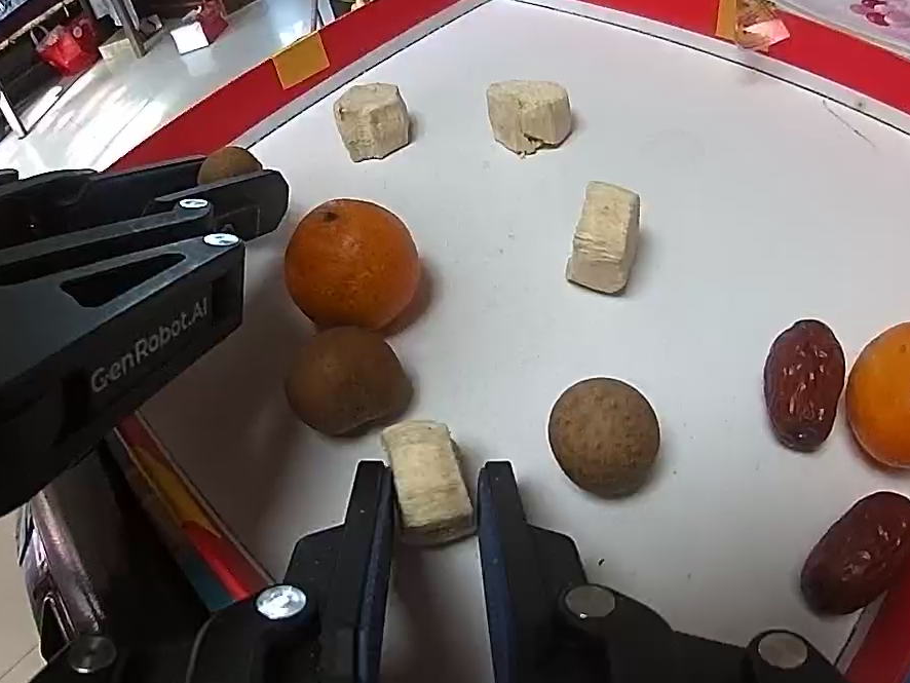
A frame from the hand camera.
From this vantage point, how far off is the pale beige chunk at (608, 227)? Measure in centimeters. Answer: ~14.6 centimeters
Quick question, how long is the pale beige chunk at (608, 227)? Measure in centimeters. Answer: ~2.6 centimeters
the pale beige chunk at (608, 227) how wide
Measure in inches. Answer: ~0.6 inches
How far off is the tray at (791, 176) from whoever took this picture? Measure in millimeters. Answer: ~180 millimeters
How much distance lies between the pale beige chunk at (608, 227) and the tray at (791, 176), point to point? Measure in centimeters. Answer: ~8.7 centimeters
